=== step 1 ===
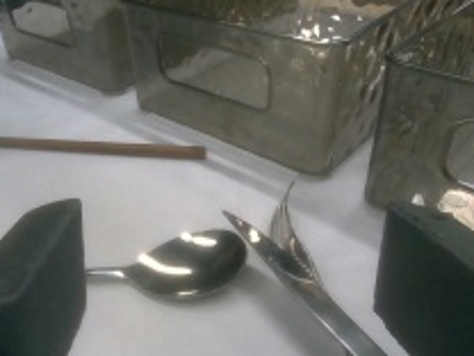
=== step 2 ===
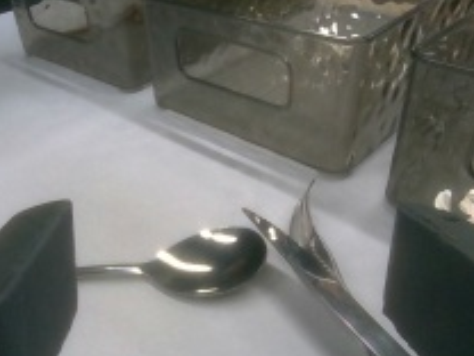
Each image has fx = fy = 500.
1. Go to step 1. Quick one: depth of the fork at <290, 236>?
Approx. 9.2 in.
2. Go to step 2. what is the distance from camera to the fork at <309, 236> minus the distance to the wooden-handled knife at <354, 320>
Approx. 1.8 in.
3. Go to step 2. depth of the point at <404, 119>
Approx. 9.0 in.
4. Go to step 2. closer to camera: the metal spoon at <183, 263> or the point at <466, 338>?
The point at <466, 338>.
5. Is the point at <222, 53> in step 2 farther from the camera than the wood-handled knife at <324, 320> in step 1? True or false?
True.
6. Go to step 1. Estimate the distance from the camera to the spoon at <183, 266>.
Approx. 8.2 in.
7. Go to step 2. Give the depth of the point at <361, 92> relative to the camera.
Approx. 9.8 in.
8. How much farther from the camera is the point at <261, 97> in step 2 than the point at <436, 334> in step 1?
8.1 in.
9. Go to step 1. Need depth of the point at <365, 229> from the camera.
Approx. 9.7 in.
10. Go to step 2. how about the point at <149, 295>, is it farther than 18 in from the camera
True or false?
False.
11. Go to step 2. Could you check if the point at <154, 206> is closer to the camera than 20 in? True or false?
True.
